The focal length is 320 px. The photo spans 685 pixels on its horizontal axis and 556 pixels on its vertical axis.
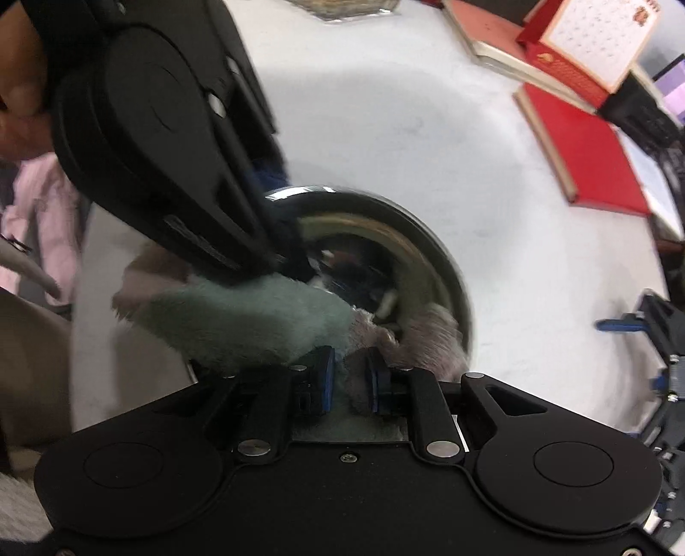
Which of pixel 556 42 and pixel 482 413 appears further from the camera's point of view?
pixel 556 42

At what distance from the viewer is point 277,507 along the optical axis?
4.1 centimetres

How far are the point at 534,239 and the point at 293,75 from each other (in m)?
0.284

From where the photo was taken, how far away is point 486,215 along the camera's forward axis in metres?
0.265

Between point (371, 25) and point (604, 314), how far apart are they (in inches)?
18.15

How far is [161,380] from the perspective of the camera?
16.7 centimetres

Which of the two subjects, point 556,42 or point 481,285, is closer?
point 481,285

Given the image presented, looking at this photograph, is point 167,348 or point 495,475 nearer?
point 495,475

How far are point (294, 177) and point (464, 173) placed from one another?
0.157m

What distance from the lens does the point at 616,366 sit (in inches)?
10.12

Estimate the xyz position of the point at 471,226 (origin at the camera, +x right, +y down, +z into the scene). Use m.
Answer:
(0.105, -0.045, 0.256)

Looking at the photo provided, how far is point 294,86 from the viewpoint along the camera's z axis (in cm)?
26.2

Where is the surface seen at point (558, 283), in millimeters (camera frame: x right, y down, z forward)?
(206, 3, 265)

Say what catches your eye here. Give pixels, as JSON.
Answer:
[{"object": "bowl", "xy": [433, 256]}]

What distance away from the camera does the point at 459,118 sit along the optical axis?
301 millimetres

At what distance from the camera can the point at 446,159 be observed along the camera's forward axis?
274mm

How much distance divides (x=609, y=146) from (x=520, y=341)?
1.365 ft

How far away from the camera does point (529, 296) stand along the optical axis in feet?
0.820
